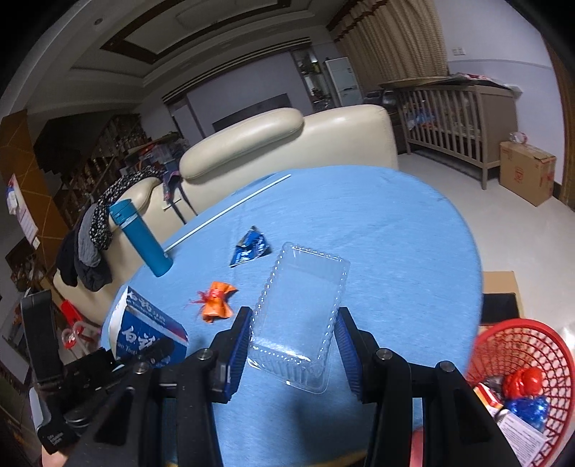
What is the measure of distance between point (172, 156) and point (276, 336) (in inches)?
162.63

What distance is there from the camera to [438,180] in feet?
5.152

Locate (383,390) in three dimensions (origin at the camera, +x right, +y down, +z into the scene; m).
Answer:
(0.030, 0.044, 0.056)

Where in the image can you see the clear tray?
(300, 316)

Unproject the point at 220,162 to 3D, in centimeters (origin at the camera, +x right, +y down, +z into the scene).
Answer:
(-26.7, -34.5, 76.3)

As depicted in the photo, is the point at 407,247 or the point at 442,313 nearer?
the point at 442,313

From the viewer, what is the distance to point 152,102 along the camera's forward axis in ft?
11.003

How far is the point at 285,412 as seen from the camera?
0.575 feet

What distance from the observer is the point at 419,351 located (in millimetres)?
175

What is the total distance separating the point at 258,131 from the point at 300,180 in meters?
0.261

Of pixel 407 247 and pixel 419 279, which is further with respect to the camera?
pixel 407 247

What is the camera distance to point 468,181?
1390 mm

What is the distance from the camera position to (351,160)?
2.630ft

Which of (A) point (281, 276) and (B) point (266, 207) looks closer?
(A) point (281, 276)

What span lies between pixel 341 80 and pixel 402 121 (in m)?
2.427

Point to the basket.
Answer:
(521,363)

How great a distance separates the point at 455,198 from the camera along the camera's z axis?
1301mm

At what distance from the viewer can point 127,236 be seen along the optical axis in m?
0.441

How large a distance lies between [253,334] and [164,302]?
1.287ft
